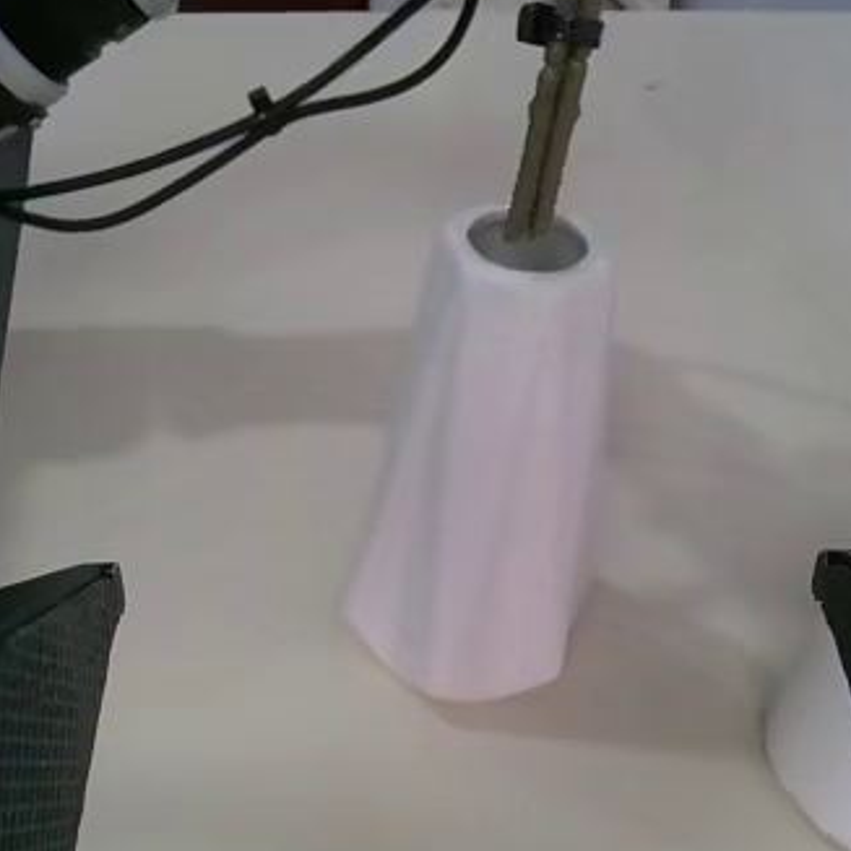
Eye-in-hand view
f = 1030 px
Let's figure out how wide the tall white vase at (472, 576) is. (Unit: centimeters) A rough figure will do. 6 centimetres.
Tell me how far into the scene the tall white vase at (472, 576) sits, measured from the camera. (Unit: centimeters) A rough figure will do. 28 centimetres.
